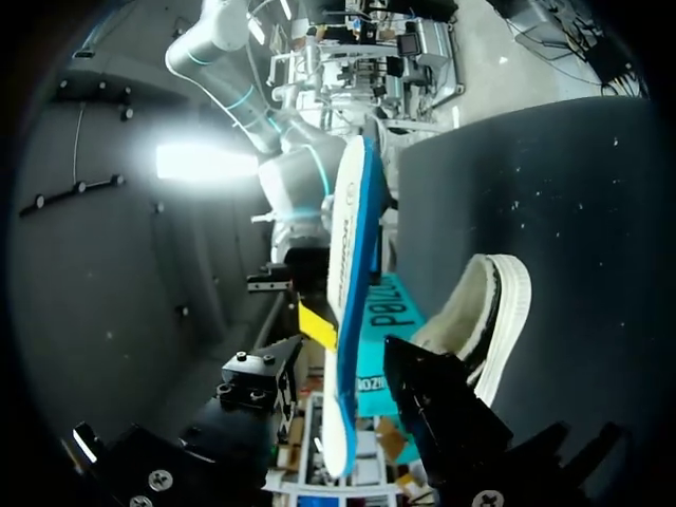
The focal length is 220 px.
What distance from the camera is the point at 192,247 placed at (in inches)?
97.98

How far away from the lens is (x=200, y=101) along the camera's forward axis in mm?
1995

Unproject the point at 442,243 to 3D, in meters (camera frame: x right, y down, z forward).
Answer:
(0.184, -0.031, 0.394)

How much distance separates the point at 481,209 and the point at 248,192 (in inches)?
176.96

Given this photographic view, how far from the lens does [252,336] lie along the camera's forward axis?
11.313 feet

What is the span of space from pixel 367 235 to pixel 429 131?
1.414 meters

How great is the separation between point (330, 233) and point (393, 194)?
110.5 centimetres

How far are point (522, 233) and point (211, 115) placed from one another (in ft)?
12.128

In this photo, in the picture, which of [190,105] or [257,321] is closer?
[190,105]

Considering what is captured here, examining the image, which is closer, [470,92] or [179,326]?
[470,92]

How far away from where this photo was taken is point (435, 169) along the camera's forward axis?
1.288ft

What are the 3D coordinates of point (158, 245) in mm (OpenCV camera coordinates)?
(-2177, -167, 1944)

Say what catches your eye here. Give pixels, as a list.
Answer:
- insole (349, 265)

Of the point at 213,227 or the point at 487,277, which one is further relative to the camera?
the point at 213,227

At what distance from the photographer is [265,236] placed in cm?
495.5

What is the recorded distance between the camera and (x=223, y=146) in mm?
2858

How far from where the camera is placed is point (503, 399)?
174 mm

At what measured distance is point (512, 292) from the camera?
0.165 m
